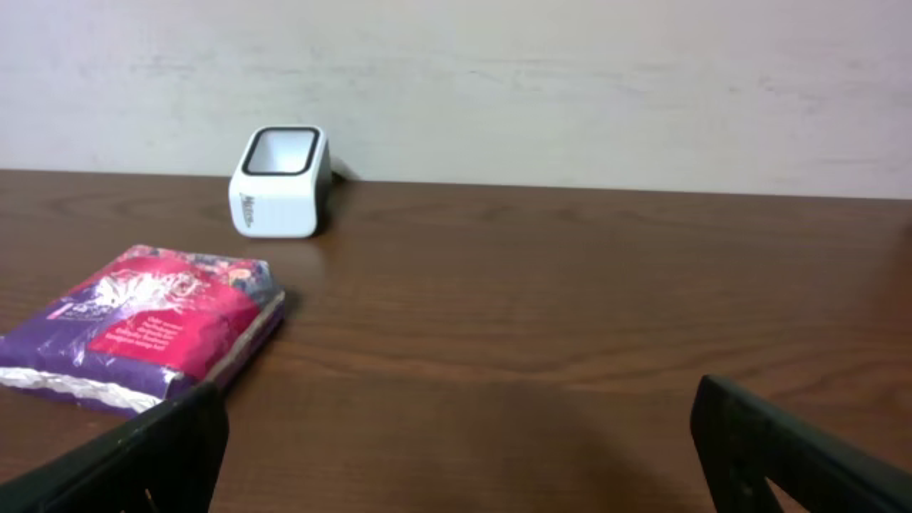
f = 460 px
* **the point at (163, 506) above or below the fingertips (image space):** below
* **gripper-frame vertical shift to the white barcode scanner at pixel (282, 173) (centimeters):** 5 down
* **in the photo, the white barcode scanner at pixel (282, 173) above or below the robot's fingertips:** above
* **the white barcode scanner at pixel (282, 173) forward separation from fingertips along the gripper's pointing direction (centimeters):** 38
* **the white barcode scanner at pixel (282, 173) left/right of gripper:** left
